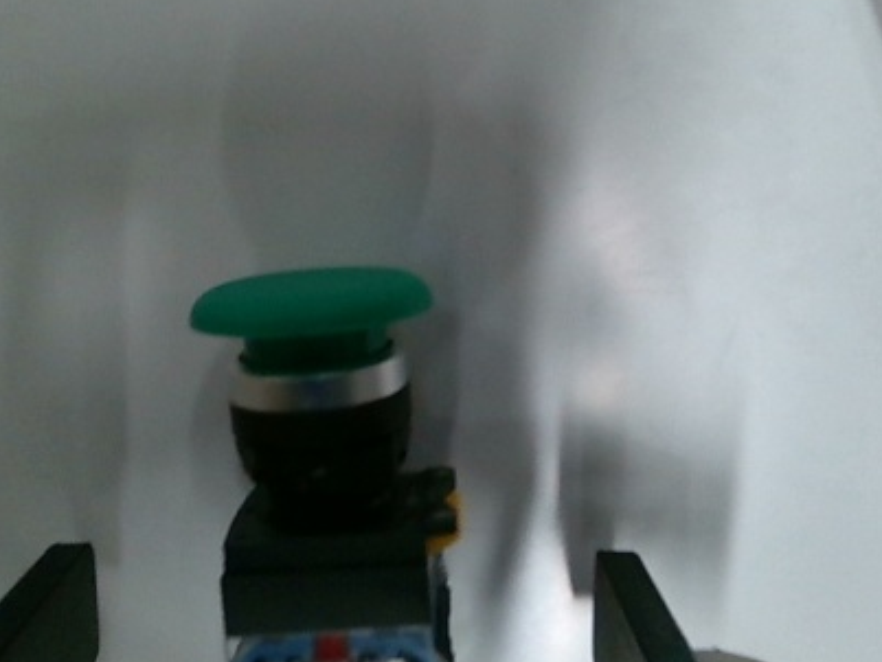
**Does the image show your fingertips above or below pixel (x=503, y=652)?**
Above

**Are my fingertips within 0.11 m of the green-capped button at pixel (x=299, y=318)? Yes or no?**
Yes

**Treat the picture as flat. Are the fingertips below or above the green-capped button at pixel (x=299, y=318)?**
Below

